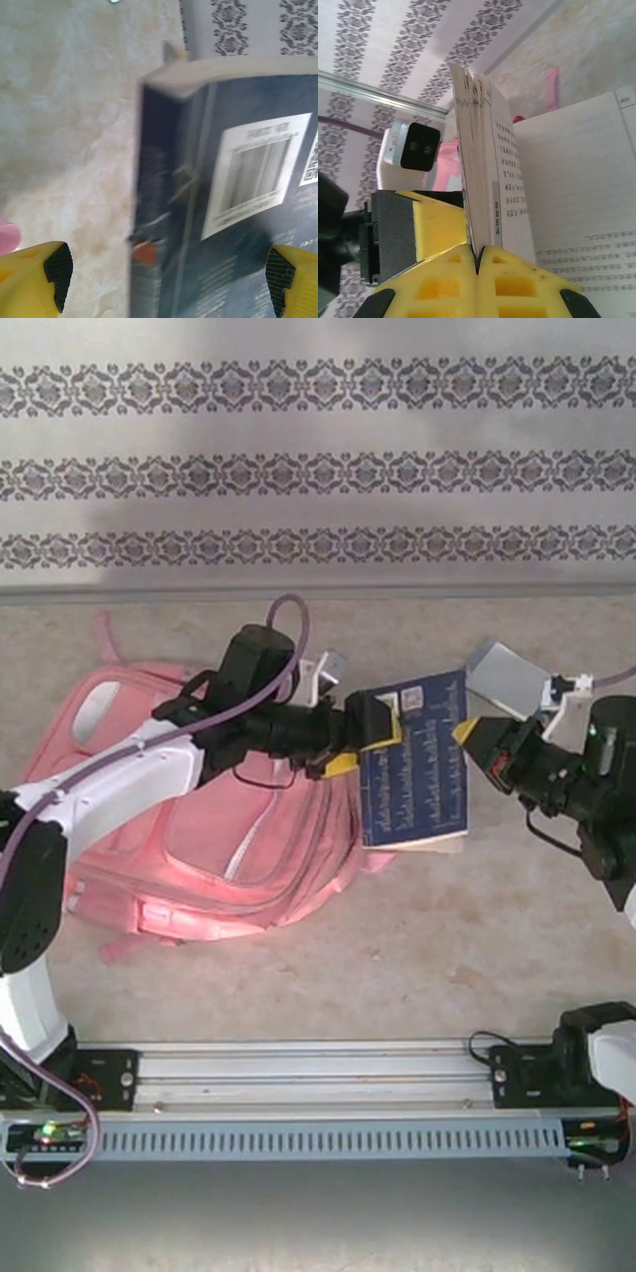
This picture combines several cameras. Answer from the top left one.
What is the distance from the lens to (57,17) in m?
0.272

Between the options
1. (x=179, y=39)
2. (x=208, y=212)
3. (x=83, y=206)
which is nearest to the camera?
(x=208, y=212)

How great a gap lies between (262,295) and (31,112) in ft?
0.791

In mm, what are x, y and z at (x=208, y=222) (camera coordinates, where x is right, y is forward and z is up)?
(13, 65, -16)

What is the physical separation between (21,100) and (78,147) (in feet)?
0.262

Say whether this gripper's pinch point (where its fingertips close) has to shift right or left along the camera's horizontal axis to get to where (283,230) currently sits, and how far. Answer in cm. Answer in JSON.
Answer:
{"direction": "right", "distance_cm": 3.8}

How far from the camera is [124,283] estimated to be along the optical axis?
1.226ft

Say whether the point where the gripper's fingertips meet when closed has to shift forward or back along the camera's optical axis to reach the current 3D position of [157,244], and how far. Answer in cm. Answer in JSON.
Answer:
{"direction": "back", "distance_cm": 3.3}

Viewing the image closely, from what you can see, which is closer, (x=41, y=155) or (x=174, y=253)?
(x=174, y=253)

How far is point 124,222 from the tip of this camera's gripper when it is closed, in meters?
0.288

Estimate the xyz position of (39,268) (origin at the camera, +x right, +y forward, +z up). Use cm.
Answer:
(-3.4, 7.4, -3.1)

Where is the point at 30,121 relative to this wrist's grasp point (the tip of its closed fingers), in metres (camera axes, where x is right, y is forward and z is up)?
(-0.125, 0.156, 0.071)

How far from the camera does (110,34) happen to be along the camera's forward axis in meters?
0.339

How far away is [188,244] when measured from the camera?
65mm

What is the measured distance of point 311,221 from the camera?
93mm

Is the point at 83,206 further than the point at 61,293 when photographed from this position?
Yes

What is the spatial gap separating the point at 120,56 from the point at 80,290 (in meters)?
0.301

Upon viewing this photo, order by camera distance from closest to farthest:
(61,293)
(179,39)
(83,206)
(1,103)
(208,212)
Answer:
(208,212) < (61,293) < (1,103) < (83,206) < (179,39)

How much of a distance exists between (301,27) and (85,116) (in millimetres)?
440

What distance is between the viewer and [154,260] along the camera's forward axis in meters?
0.063

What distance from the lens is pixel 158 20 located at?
1.431 ft

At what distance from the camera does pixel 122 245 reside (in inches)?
14.53

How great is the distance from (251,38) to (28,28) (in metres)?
0.438

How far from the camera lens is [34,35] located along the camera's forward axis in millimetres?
251

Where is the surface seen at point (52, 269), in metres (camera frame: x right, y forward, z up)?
(-0.033, 0.081, -0.035)

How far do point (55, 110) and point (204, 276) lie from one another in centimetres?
24.6

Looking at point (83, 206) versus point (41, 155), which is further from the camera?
point (83, 206)
